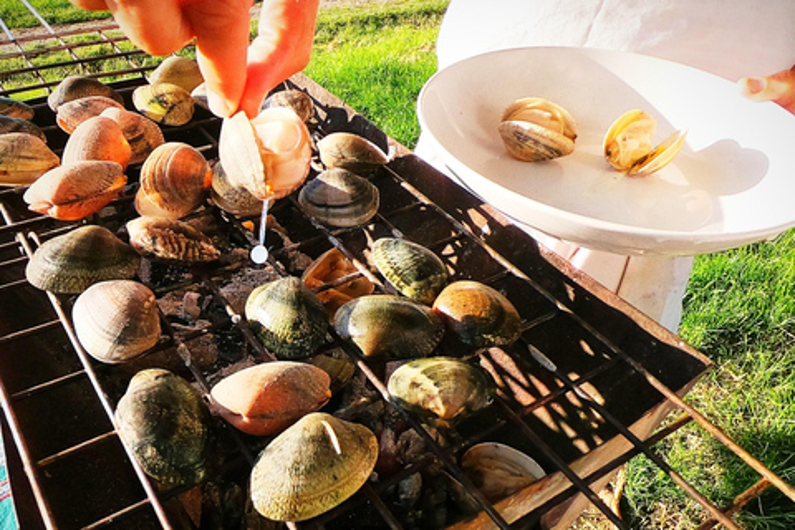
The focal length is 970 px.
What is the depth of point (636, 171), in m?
0.41
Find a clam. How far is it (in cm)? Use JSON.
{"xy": [312, 467], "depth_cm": 33.2}
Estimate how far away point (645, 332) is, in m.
0.40
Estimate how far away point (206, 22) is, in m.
0.28
